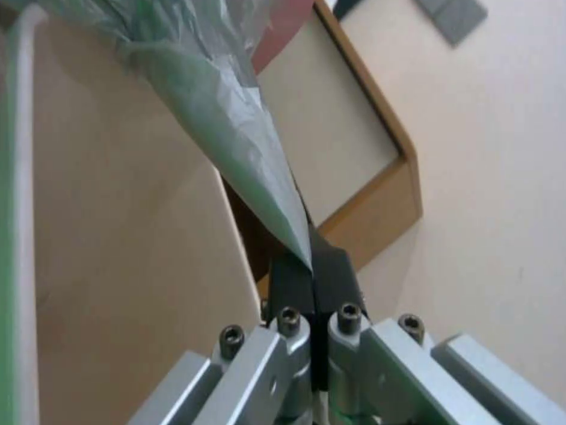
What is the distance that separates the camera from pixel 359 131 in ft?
1.438

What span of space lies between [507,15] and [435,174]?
0.313 m

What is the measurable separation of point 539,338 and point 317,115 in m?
0.537

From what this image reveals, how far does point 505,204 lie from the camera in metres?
0.612

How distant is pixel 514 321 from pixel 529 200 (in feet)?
0.617

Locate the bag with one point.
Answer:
(231, 126)

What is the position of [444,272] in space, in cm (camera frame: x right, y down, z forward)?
(35.8, 10.0, 64.3)

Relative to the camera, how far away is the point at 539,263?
22.50 inches

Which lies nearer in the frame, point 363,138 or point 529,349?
point 363,138

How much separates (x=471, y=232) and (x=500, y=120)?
0.197 m

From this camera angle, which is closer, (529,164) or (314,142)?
(314,142)

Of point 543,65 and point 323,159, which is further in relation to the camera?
point 543,65

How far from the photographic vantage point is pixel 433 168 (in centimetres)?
68.7

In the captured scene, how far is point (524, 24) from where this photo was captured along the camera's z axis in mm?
647

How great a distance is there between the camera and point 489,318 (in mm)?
594

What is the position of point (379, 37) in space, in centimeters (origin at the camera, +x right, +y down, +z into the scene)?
(26.3, -35.8, 79.8)

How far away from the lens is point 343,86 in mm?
457

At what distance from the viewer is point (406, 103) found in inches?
29.05
